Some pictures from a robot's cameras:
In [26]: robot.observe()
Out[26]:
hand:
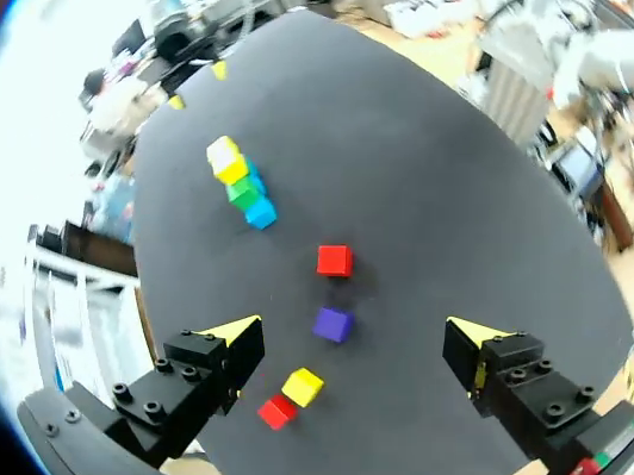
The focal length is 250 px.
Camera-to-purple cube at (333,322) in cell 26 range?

24.8 cm.

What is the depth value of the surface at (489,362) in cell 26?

It's roughly 6.0 cm from the lens.

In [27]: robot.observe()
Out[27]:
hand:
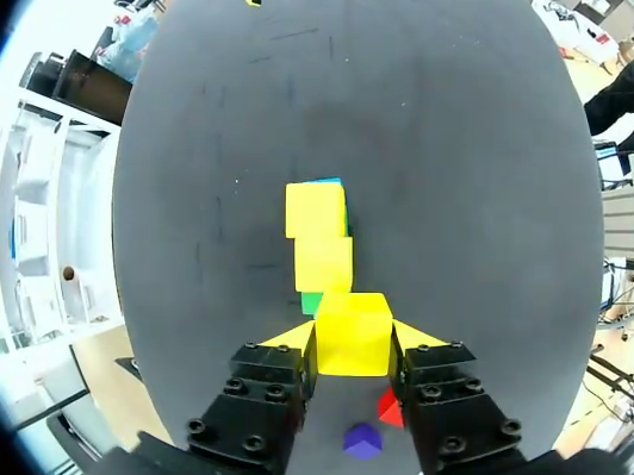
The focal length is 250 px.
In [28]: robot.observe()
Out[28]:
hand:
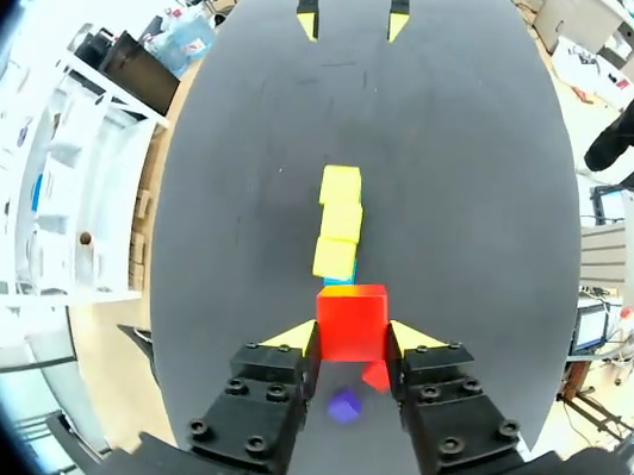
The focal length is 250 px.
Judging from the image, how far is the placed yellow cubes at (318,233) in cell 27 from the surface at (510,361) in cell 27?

Around 25.7 cm, point to point.

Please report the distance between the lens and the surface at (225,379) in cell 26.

I'd estimate 7.5 cm.

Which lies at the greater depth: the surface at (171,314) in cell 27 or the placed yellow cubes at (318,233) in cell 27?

The surface at (171,314) in cell 27 is farther.

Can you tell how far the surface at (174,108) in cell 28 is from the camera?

141.6 cm from the camera.

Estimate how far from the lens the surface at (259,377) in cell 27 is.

7.6 cm from the camera.

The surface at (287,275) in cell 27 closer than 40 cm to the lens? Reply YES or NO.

YES

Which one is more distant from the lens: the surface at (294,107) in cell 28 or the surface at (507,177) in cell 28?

That's the surface at (294,107) in cell 28.

